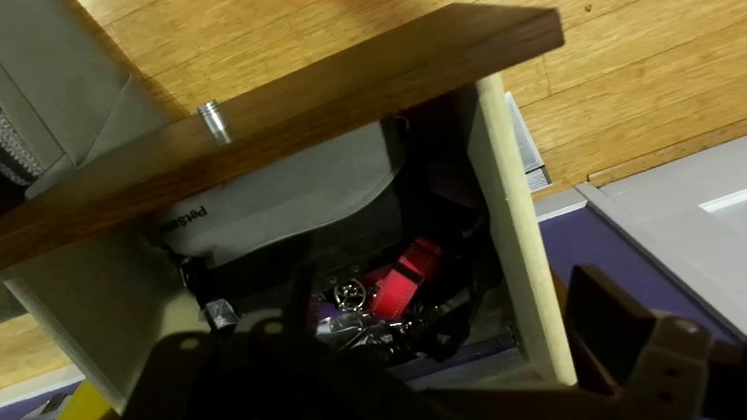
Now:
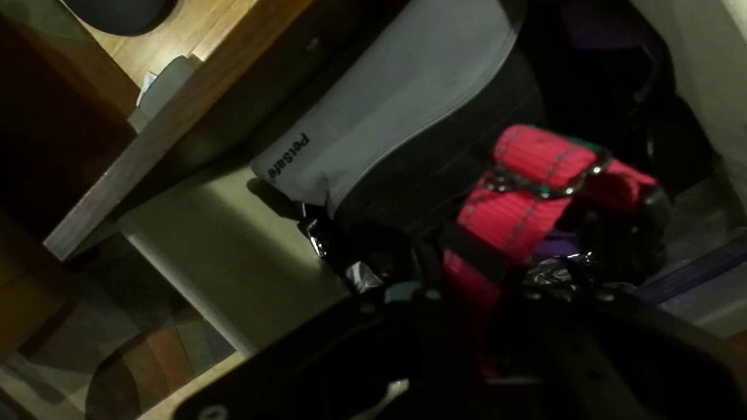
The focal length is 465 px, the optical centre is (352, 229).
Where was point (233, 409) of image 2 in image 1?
on the gripper
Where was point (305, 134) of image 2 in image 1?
[204, 207]
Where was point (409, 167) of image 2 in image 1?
[289, 251]
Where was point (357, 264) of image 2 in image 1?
[219, 300]
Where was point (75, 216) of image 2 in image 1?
out of view
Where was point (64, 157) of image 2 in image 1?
out of view
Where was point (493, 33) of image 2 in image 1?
[377, 172]
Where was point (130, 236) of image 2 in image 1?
[7, 281]
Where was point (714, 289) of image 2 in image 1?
[482, 365]
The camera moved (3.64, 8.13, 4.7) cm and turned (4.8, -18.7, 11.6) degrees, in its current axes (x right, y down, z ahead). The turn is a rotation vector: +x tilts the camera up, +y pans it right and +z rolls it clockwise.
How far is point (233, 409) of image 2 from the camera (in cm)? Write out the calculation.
Match in image 1: it moves with the camera, so can't triangulate
Estimated depth ≈ 8.7 cm
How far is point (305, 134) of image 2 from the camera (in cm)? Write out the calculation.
Match in image 1: (204, 207)
Lens distortion: small
Without the rotation = (204, 207) rotated by (-4.8, 18.7, -11.6) degrees = (362, 260)
Shift in y = 260 - 134 = 126 px
Pixels from centre = 260 - 229 = 31 px
Depth = (focal length × move down - pixels from centre × move ahead) / shift = (465 × 8.13 - 31 × 4.7) / 126 = (3780.45 - 145.7) / 126 = 3634.75 / 126 = 28.8 cm
